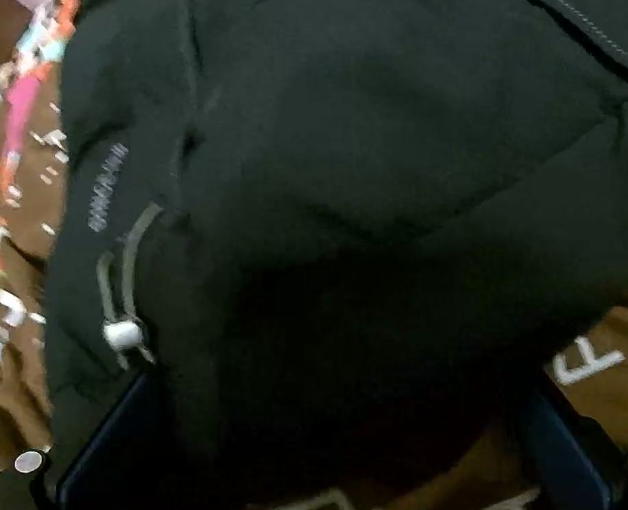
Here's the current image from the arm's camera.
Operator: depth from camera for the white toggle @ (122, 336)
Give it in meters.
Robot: Somewhere near 0.095 meters.
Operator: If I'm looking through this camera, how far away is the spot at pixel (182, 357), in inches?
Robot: Its depth is about 3.9 inches.
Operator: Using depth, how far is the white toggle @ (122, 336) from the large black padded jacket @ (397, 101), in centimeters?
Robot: 9.3 centimeters
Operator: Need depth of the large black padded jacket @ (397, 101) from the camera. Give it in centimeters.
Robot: About 10.5 centimeters.
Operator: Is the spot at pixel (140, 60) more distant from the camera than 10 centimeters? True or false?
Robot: True.
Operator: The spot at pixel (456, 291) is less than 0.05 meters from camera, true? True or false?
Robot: False.
